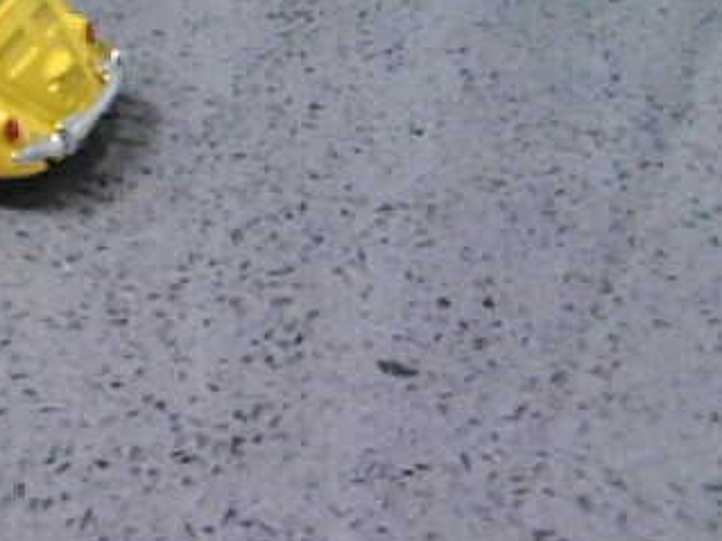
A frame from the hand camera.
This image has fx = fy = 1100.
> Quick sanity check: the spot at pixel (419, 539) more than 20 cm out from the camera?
No
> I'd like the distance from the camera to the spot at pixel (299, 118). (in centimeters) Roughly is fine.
22
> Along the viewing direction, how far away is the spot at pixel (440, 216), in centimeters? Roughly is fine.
20
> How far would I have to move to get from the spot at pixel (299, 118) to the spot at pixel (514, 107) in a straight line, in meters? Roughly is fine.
0.04
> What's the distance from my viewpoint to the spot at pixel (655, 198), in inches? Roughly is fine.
8
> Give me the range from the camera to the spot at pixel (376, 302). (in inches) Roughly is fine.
7
